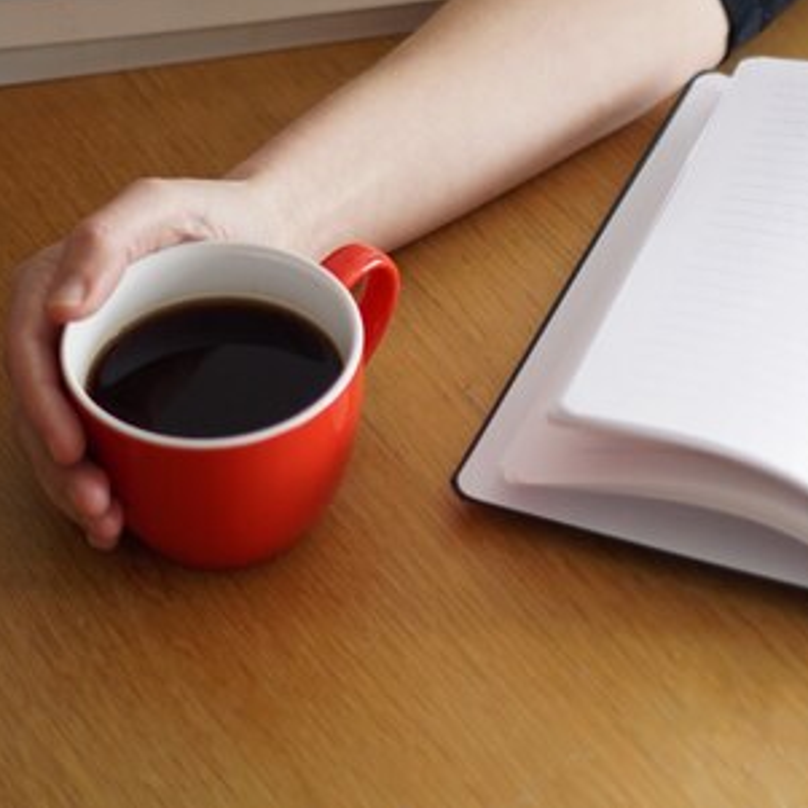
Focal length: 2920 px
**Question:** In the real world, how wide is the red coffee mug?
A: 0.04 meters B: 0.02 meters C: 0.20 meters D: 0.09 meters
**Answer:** D

